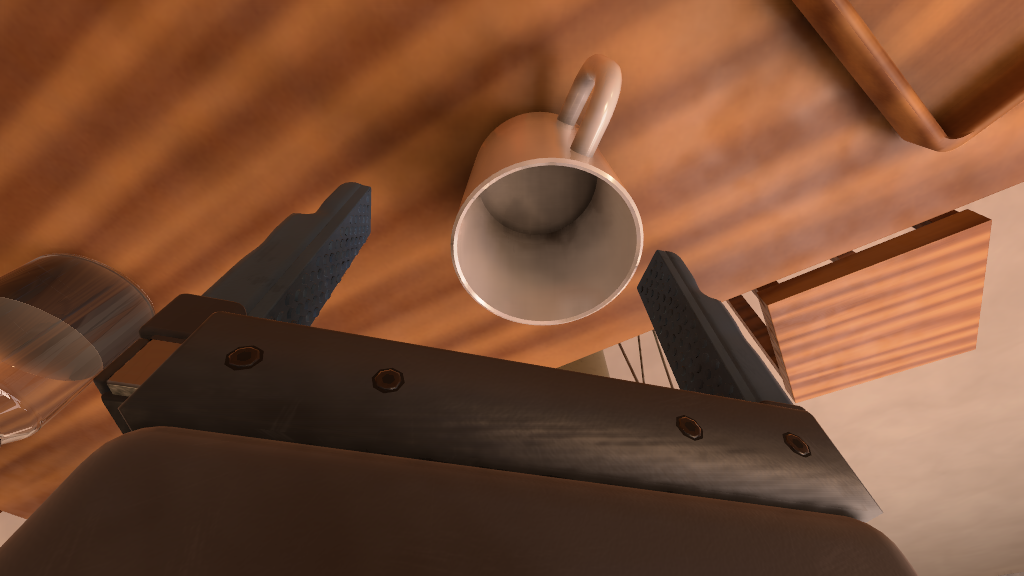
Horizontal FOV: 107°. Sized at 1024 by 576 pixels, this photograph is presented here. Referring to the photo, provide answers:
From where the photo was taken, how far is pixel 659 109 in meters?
0.236

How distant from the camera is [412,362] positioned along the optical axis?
63 mm

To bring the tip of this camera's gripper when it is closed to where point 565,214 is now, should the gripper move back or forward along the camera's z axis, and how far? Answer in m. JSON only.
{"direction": "forward", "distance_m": 0.119}

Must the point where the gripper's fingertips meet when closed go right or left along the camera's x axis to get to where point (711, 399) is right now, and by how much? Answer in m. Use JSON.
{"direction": "right", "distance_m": 0.036}

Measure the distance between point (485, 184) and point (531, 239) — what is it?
117mm

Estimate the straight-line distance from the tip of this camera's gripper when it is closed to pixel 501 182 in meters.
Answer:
0.118

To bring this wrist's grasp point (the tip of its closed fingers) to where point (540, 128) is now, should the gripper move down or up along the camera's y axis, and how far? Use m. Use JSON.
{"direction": "up", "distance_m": 0.063}

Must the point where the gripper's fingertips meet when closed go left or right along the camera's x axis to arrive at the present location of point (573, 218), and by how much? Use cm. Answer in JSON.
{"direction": "right", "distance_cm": 4.3}

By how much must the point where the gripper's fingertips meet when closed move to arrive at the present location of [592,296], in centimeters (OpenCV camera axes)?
(4.2, 2.3, 5.5)

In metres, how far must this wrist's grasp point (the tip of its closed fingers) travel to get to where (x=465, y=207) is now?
0.031

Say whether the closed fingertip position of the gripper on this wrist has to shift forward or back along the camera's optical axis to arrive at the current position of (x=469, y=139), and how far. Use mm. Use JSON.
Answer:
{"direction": "forward", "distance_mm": 96}

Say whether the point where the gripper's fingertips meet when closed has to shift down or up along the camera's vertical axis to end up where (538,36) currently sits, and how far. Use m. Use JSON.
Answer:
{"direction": "up", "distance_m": 0.122}

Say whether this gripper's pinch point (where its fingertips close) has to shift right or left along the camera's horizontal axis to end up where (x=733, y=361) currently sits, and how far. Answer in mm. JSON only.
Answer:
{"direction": "right", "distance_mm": 59}

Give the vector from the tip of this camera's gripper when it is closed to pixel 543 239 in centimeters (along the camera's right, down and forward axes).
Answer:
(2.1, -1.6, 12.2)

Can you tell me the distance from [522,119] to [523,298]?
0.103m

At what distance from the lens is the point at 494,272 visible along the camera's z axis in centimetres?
22.5

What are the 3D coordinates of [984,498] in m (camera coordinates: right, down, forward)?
(3.373, 1.503, 2.735)

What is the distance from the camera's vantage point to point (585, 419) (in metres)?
0.061

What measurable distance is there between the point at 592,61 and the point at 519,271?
11.8 centimetres

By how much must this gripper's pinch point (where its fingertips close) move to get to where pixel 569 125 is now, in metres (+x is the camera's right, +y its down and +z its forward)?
(0.031, -0.073, 0.064)
